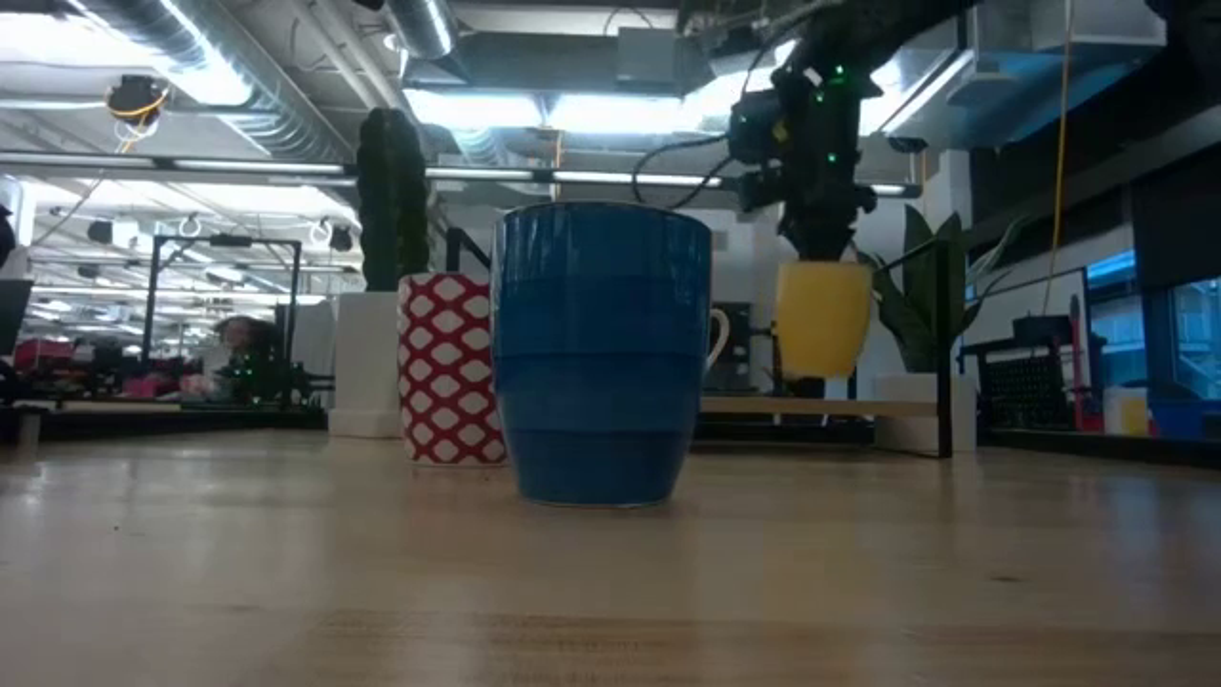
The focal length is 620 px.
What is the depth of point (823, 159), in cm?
59.9
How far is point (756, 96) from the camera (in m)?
0.673
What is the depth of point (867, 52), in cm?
59.7
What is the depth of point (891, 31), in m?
0.578
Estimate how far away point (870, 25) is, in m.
0.570
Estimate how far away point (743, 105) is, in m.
0.668
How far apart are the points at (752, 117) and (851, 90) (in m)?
0.099
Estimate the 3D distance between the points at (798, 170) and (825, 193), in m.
0.076
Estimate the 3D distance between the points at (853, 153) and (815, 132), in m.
0.042
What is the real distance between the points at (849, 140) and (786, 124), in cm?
6.7
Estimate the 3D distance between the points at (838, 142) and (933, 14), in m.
0.133
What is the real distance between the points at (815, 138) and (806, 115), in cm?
2.9
